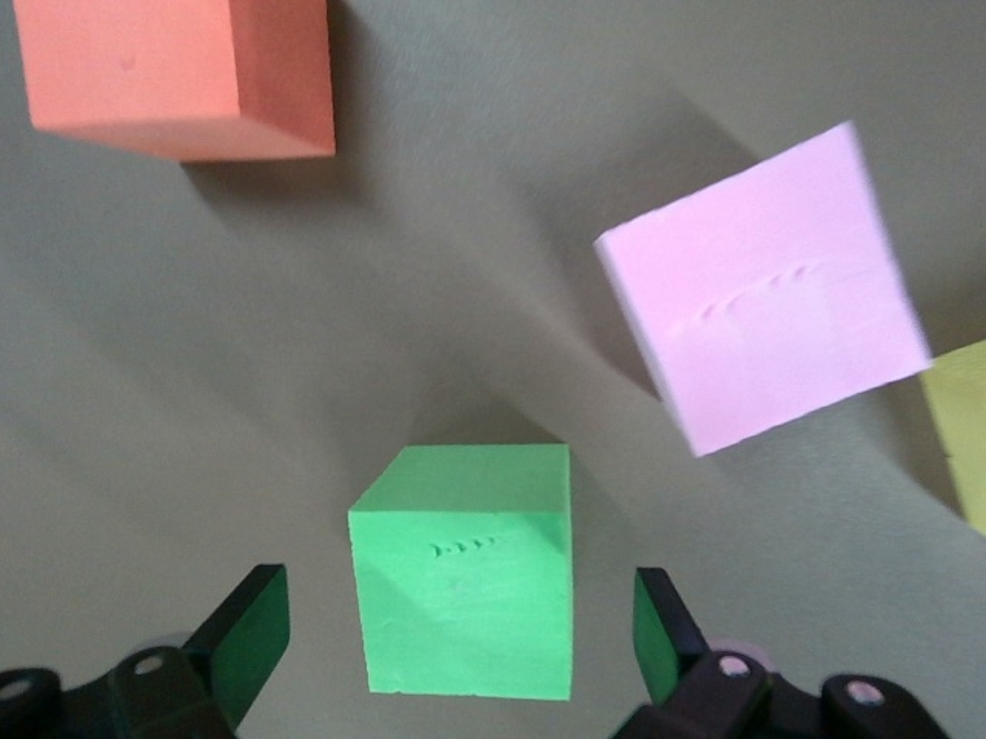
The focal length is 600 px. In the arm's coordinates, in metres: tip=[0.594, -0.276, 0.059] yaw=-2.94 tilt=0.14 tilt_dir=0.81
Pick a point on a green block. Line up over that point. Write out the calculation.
Green block: pixel (462, 593)
Spot straight below the gripper: (464, 590)
Error right in the image ≈ 0.000 m
Error up in the image ≈ -0.001 m
Image right, in the arm's axes = (cos(yaw), sin(yaw)) = (cos(-2.94), sin(-2.94)) = (-0.980, -0.200)
Image up, in the arm's axes = (-sin(yaw), cos(yaw)) = (0.200, -0.980)
Move = error right × image right + error up × image up = 0.000 × (-0.980, -0.200) + (-0.001) × (0.200, -0.980) = (0.000, 0.001) m
Goal = tip + move = (0.594, -0.276) + (0.000, 0.001) = (0.594, -0.275) m
Distance to move = √(0.000² + 0.001²) = 0.001 m
Lined up to begin with (within 0.02 m)? 0.001 < 0.02, so yes
